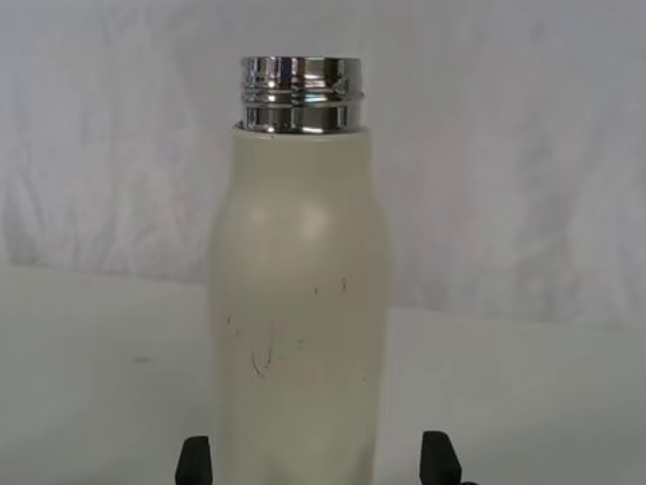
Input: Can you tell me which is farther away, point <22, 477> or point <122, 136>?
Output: Point <122, 136>
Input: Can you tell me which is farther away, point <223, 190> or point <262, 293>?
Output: Point <223, 190>
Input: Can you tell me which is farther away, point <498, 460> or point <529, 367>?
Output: Point <529, 367>
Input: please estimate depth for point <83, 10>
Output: About 588mm
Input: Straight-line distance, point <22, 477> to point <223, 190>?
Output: About 374mm
